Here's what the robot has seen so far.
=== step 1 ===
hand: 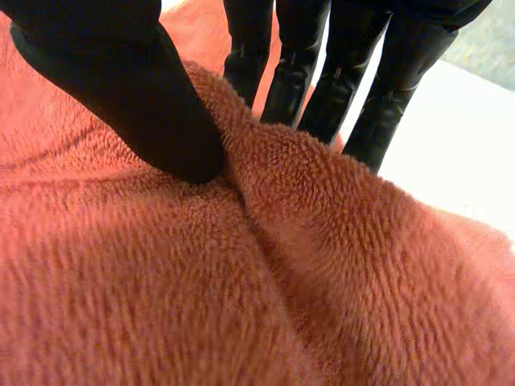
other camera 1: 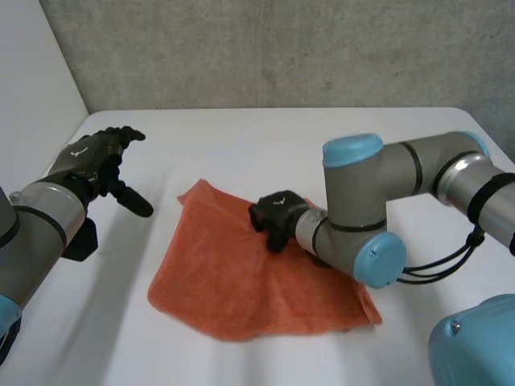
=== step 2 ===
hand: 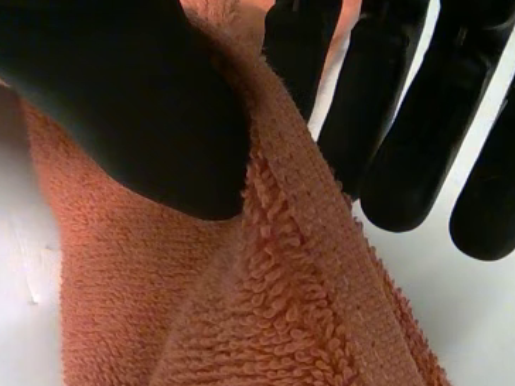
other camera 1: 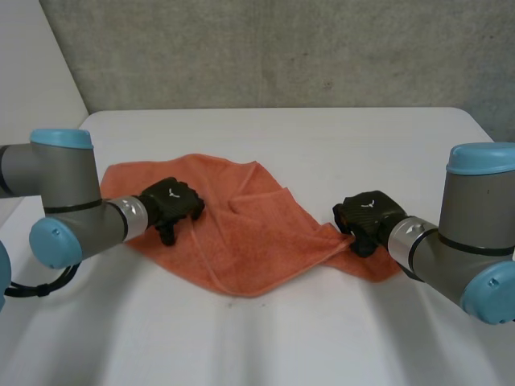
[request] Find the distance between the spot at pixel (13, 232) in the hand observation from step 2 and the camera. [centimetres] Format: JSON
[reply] {"result_cm": 17.3}
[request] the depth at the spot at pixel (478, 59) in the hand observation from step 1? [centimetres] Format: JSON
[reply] {"result_cm": 51.7}
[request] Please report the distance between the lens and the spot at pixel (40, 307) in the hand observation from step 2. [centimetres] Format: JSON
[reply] {"result_cm": 15.9}
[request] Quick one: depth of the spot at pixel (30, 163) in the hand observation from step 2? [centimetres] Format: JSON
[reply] {"result_cm": 19.1}
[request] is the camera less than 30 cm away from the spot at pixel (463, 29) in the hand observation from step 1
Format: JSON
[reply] {"result": false}
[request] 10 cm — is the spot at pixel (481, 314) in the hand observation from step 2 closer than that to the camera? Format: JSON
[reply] {"result": false}
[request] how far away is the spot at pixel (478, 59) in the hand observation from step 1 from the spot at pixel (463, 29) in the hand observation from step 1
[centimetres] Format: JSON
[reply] {"result_cm": 5.6}
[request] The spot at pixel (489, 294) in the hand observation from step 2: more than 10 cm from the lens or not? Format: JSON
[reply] {"result": true}
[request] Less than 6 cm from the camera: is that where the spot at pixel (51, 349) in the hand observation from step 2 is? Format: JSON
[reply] {"result": false}
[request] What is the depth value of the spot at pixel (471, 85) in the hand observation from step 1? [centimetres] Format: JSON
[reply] {"result_cm": 45.1}
